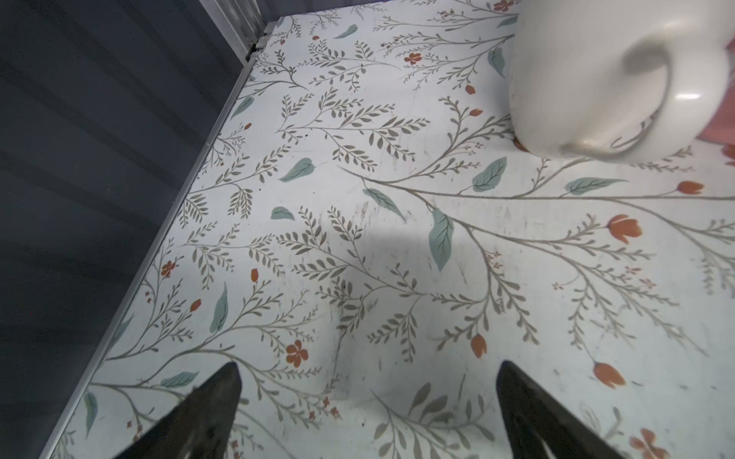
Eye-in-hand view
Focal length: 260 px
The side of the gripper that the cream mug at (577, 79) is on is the right.
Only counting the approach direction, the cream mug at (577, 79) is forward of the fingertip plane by 6.7 cm.
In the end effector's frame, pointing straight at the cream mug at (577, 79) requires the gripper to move up.
